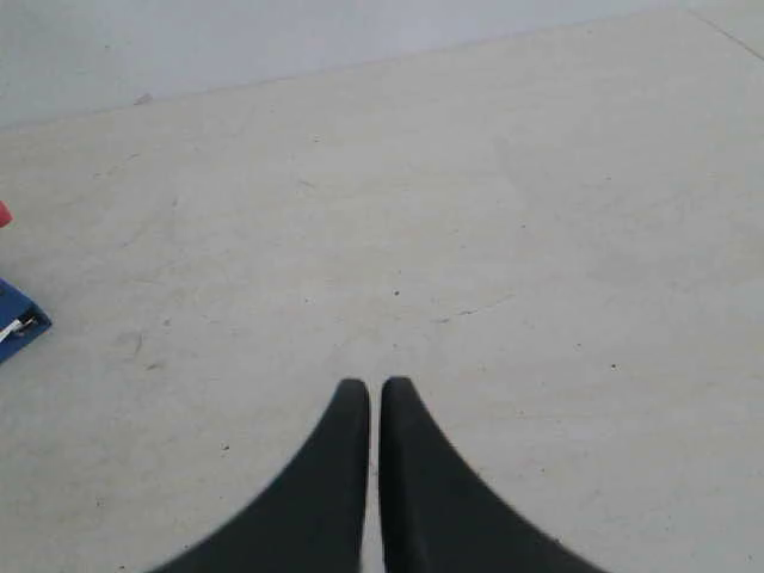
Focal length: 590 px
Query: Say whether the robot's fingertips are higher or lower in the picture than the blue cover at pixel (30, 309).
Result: lower
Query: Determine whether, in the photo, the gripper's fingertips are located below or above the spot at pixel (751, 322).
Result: below
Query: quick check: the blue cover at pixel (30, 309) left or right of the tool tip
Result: left
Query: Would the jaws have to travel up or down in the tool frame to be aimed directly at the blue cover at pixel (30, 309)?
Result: down
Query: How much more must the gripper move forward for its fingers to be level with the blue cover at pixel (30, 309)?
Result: 25.2 cm
